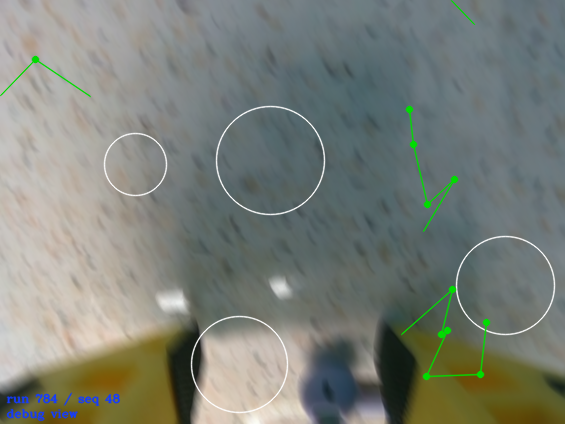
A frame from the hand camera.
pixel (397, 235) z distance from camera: 8.2 cm
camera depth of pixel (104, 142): 8.6 cm
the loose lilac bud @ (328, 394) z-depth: 8.9 cm
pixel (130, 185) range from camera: 8.9 cm
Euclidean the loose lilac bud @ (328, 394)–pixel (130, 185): 7.5 cm
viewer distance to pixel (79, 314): 10.5 cm
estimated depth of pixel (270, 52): 7.4 cm
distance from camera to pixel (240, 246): 8.9 cm
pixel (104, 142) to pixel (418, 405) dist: 9.2 cm
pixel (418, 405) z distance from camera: 6.6 cm
